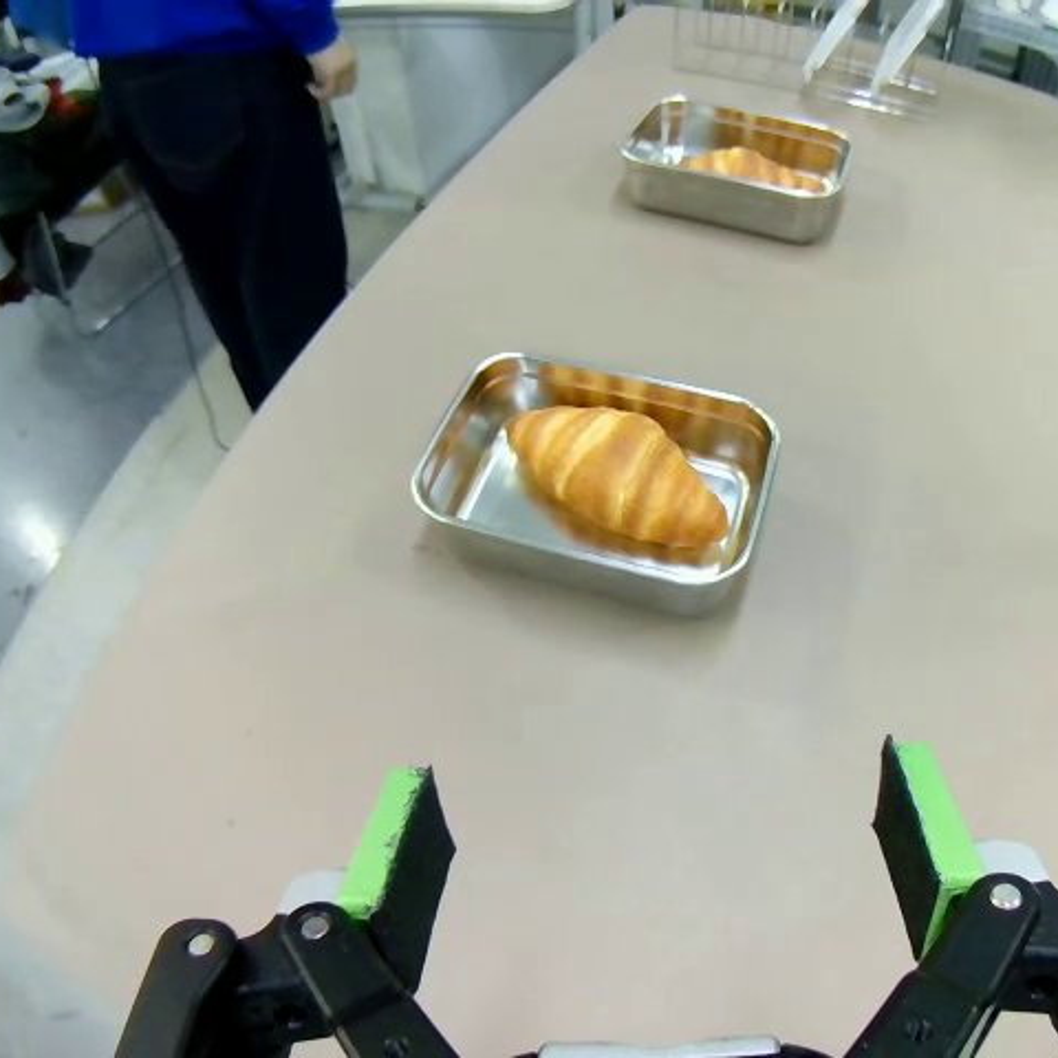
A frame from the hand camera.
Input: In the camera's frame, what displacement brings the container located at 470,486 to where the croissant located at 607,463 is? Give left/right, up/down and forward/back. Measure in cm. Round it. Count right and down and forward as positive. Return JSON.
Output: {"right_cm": 8, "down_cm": -1, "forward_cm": -4}
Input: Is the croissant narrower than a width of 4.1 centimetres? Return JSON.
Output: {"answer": false}
